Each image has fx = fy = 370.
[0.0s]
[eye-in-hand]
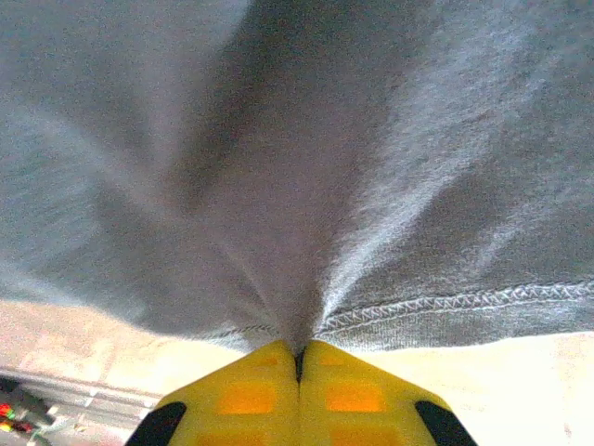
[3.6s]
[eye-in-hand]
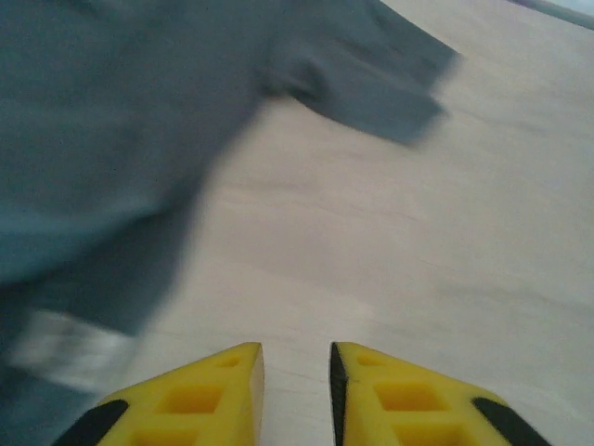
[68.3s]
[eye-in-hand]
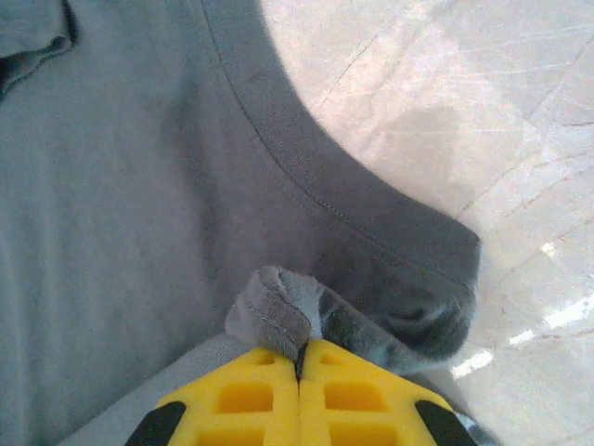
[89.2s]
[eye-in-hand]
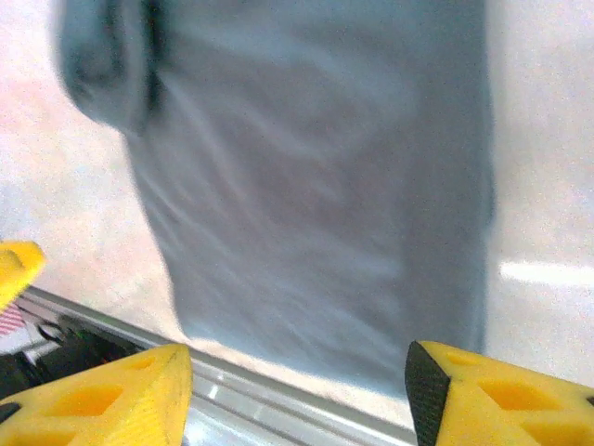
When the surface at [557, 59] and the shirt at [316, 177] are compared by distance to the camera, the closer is the surface at [557, 59].
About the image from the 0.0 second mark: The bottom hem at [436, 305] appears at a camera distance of 3.9 inches.
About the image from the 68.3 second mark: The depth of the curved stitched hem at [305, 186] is 6.6 inches.
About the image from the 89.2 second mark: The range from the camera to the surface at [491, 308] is 6.5 inches.
